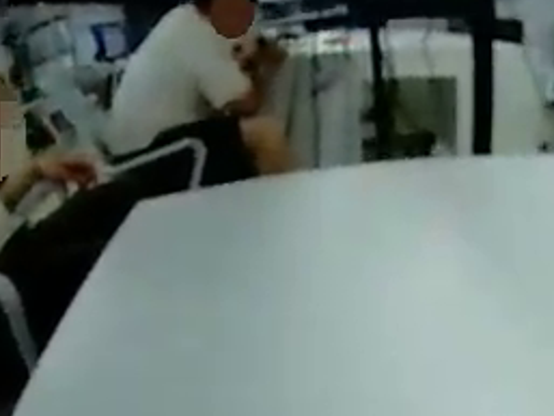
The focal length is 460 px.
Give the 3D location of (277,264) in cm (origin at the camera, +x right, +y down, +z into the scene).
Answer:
(0.0, 3.3, 26.5)

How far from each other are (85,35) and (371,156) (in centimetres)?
478.2

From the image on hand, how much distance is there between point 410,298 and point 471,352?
0.047 meters

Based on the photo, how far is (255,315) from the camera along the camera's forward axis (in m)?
0.221

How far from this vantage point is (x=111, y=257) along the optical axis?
1.040 ft

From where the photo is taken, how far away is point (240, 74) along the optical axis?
1.477 m

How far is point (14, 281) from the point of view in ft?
1.613

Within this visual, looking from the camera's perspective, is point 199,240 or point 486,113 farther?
point 486,113

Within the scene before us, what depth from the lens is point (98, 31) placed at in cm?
515.7

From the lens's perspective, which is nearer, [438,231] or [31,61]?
[438,231]

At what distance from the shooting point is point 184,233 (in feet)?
1.075

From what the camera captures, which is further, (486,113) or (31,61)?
(31,61)

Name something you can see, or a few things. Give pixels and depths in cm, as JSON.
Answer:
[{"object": "broad white tabletop", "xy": [527, 352], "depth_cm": 16.7}]

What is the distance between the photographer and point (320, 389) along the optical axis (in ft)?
0.553

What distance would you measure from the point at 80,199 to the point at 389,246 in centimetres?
75.7

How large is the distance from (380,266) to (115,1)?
604.2cm

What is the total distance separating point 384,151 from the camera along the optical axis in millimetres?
1594

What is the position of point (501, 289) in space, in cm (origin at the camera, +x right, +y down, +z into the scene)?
(11.5, 3.9, 21.1)
